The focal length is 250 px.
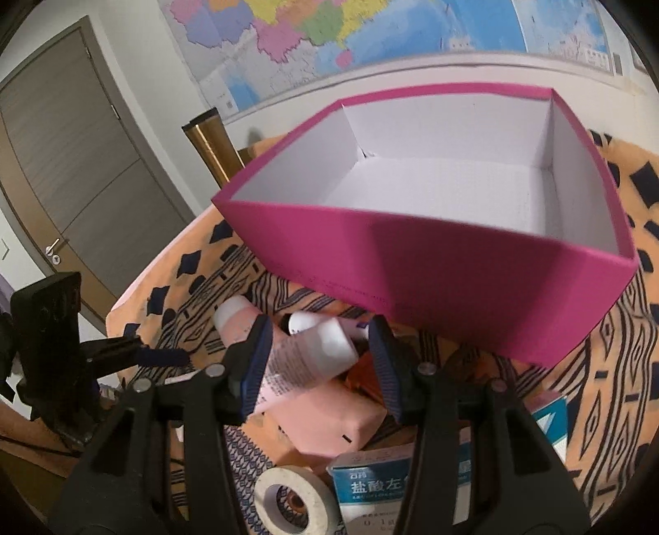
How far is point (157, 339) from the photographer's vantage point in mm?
266

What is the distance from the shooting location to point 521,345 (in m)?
0.103

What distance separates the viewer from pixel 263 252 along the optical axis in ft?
0.781

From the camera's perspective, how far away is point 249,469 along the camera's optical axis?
128 millimetres

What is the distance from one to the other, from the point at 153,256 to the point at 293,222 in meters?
1.434

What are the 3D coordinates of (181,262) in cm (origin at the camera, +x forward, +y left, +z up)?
(38.9, 23.8, -0.7)

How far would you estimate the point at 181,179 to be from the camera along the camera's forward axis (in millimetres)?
1218

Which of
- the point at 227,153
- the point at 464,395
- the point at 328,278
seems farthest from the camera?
the point at 227,153

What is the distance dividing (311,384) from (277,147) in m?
0.239

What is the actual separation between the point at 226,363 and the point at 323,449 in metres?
0.096

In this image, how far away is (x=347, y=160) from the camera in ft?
1.153

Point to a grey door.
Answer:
[82, 165]

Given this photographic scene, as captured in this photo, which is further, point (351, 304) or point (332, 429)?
point (351, 304)

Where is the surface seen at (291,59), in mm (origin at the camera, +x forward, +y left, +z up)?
(359, 52, 365)

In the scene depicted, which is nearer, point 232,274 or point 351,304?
point 351,304

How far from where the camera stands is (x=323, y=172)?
322 mm

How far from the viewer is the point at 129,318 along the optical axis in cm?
32.9

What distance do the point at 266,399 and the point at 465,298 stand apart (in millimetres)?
128

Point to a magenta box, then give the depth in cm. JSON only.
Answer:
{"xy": [453, 264], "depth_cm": 9.7}
